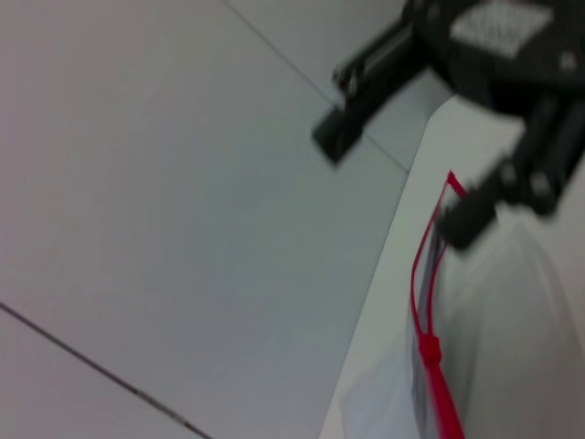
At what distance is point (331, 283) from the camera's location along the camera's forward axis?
0.577m

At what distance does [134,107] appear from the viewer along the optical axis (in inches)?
18.23

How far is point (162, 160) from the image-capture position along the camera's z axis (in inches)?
18.48

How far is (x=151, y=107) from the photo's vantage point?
47.4 cm

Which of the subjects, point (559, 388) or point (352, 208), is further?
point (352, 208)

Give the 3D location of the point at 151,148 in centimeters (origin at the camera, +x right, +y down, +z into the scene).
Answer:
(-11.2, -6.1, 46.5)

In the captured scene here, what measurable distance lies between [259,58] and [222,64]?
0.167ft

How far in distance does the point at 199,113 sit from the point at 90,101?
99 mm

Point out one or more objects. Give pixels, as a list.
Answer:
- zipper (430, 348)

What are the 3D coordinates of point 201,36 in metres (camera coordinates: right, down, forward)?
(-0.080, -0.176, 0.529)

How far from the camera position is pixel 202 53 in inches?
20.65

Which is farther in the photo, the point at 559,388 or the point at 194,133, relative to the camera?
the point at 194,133

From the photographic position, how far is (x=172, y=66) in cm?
49.9

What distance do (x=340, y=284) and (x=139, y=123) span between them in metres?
0.261

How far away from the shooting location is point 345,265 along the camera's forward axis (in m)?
0.596

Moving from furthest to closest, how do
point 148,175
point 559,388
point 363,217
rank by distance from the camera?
point 363,217
point 148,175
point 559,388

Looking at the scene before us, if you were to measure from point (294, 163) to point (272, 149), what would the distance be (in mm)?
30

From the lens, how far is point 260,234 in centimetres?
52.5
